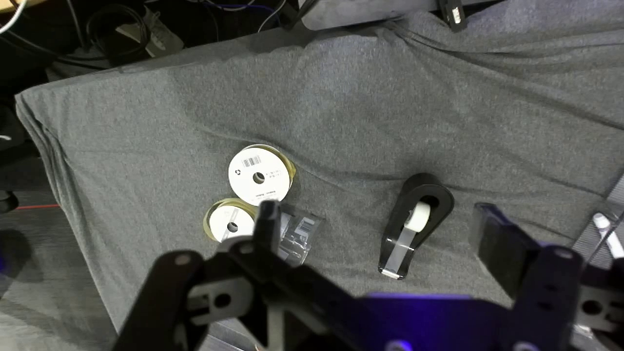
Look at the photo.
Pixel [167, 171] has a depth from the camera of 617 millimetres.
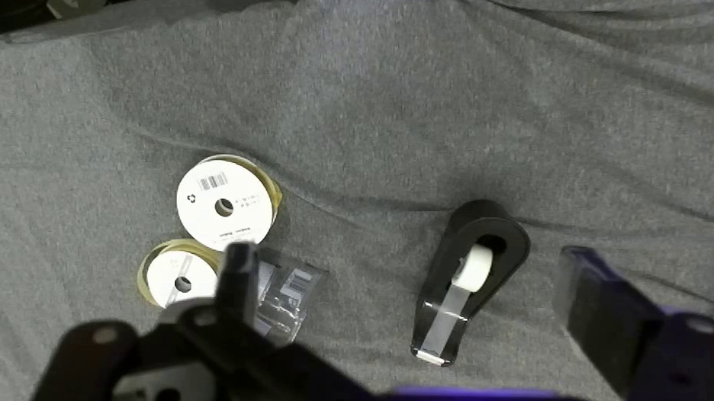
Pixel [387, 331] has a depth from the camera of 618 millimetres.
